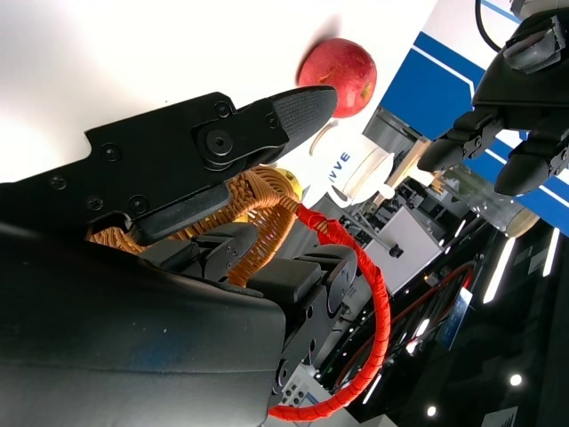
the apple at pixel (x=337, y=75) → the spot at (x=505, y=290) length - 479.7 centimeters
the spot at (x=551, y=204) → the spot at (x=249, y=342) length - 127.3 centimeters
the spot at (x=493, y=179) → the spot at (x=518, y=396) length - 267.7 centimeters
